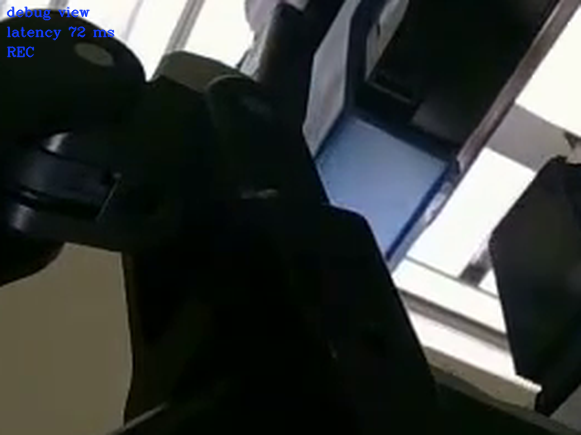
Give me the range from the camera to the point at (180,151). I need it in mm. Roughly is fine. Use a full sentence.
The picture puts the point at (180,151) at a depth of 107 mm.

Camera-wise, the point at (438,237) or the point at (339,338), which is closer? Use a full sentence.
Between the point at (438,237) and the point at (339,338), the one more in the foreground is the point at (339,338).

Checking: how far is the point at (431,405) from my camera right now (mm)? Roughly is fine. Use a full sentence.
The range from the camera to the point at (431,405) is 79 mm.

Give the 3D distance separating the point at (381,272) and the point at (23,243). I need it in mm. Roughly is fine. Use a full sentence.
The point at (381,272) and the point at (23,243) are 39 mm apart.

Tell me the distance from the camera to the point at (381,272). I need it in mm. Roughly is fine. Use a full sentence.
From the lens, the point at (381,272) is about 92 mm away.

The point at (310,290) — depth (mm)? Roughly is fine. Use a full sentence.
The point at (310,290) lies at roughly 85 mm from the camera.

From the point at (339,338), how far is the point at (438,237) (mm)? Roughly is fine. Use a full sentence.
The vector from the point at (339,338) to the point at (438,237) has a length of 253 mm.

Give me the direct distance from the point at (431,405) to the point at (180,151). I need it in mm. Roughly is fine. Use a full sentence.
The distance from the point at (431,405) to the point at (180,151) is 46 mm.

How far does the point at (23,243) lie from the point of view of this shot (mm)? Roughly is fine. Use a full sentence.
From the lens, the point at (23,243) is about 99 mm away.

